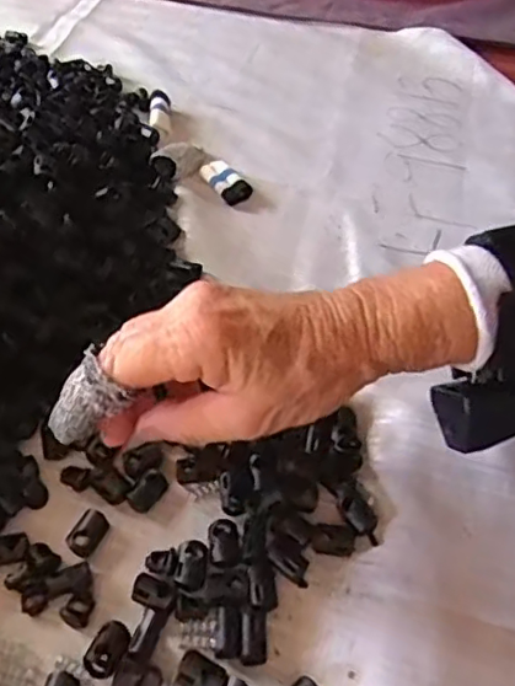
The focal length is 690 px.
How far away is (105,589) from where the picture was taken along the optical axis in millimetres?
327

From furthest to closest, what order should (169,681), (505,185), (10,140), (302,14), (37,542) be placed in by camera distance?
1. (302,14)
2. (505,185)
3. (10,140)
4. (37,542)
5. (169,681)

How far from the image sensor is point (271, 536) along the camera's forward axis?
0.342m

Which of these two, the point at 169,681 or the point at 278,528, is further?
the point at 278,528

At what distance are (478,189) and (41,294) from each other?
31.0 cm

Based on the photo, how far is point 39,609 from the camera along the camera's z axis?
32.0 cm

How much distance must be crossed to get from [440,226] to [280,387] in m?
0.238

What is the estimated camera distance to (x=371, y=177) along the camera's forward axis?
49.5cm

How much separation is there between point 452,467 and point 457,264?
0.381 ft

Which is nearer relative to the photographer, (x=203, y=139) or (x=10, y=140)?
(x=10, y=140)

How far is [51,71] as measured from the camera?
0.554 meters

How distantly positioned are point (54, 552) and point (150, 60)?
0.432 meters

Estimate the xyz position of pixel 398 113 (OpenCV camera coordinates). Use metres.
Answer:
(0.116, -0.188, 0.541)

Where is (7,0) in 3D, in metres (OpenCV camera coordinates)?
(-0.252, -0.346, 0.654)

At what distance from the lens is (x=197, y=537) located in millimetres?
343

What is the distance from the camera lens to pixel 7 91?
20.86 inches

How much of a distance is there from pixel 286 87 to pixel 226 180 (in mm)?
142

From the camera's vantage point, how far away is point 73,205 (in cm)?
41.0

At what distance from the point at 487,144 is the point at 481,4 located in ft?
0.669

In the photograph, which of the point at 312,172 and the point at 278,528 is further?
the point at 312,172

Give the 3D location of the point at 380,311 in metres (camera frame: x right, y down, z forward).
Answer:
(0.051, -0.014, 0.286)

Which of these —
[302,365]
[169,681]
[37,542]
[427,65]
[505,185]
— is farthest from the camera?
[427,65]

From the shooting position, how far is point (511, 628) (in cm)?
31.8
